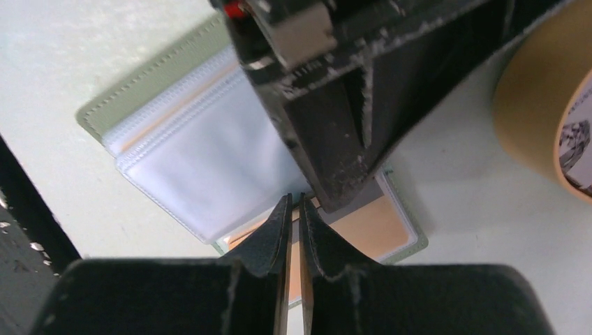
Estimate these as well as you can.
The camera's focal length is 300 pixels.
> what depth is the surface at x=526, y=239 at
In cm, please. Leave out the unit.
19.3
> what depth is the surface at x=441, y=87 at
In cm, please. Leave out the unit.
9.1
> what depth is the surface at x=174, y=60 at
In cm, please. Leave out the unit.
12.4
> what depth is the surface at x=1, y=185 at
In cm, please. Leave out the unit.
14.0
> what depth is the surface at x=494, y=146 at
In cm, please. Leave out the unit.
15.9
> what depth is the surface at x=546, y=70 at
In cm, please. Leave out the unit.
11.3
